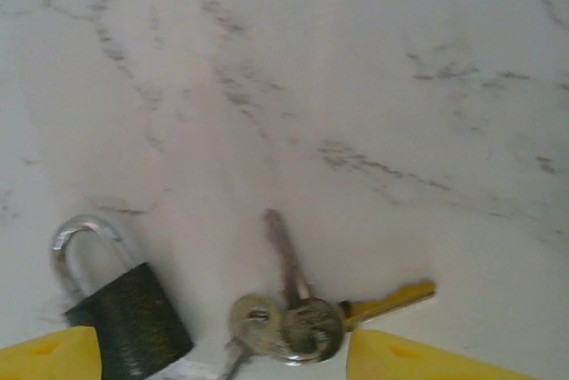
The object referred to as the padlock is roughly 54 mm long.
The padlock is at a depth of 119 mm.
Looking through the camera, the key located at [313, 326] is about 109 mm away.
